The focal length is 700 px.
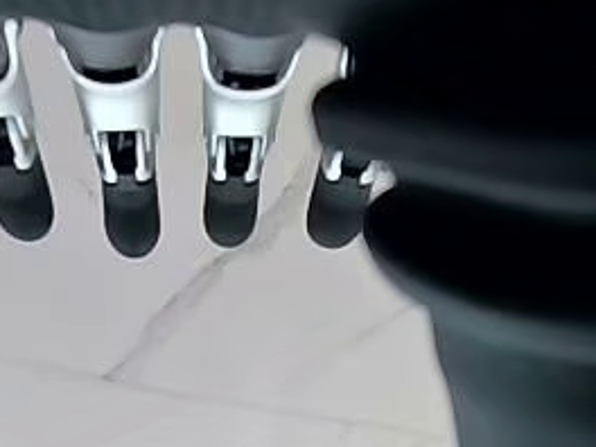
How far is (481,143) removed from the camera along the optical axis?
5.4 cm

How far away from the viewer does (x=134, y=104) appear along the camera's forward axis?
0.17 meters

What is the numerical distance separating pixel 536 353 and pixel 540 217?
0.01 m

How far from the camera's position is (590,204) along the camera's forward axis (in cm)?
5.0

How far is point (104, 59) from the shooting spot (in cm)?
15.5

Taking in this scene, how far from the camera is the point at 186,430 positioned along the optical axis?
1021mm

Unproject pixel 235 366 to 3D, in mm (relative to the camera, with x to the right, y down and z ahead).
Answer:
(-95, 218, 1070)

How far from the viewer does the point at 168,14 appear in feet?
0.23

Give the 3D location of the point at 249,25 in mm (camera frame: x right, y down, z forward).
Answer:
(-5, -17, 69)

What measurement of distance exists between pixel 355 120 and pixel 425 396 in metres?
1.37

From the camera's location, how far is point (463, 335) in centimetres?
5.9

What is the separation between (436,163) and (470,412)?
24mm

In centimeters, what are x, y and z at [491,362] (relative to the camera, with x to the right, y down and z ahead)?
(1.6, 1.1, 5.9)

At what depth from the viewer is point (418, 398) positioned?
1.35 meters

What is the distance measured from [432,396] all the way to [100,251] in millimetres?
765

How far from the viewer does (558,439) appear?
0.06 m
